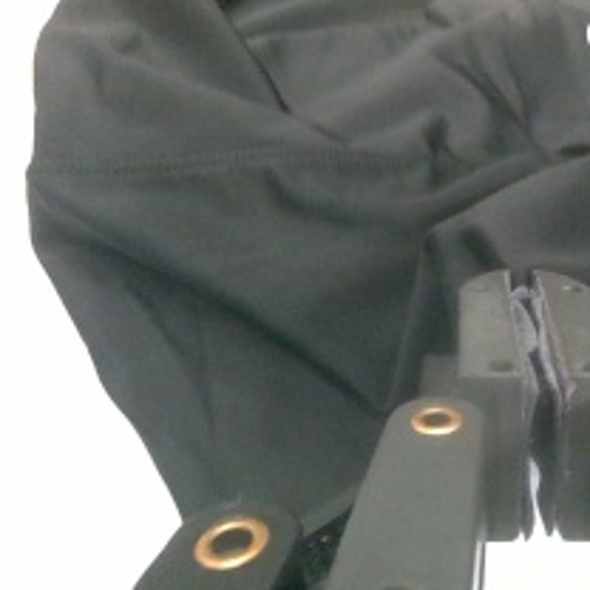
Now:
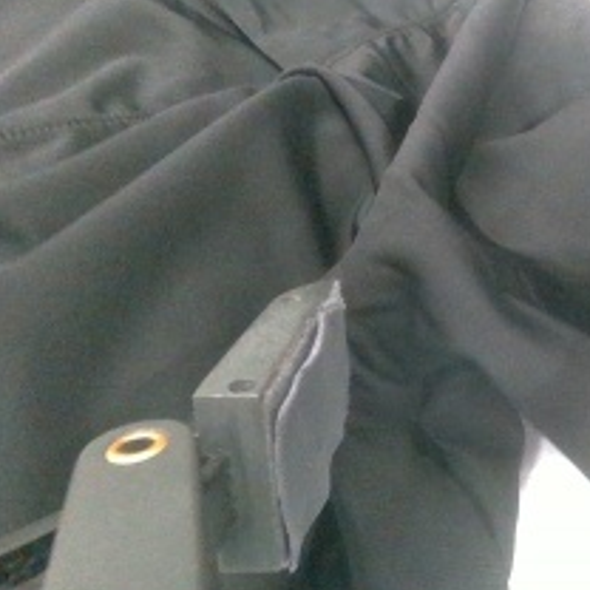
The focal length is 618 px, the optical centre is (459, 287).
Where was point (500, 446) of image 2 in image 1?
out of view
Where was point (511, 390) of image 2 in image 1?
out of view
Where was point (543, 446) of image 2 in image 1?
out of view
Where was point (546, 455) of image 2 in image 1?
out of view
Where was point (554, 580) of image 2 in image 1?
out of view
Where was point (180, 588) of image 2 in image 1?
on the gripper
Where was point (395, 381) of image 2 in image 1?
out of view
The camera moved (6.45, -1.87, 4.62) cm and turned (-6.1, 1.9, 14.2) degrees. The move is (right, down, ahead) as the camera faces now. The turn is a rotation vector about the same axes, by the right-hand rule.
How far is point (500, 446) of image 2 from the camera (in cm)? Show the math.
Match in image 1: out of view, so can't triangulate
Depth ≈ 15.6 cm
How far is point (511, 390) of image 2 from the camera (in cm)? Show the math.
Match in image 1: out of view, so can't triangulate
Depth ≈ 16.1 cm
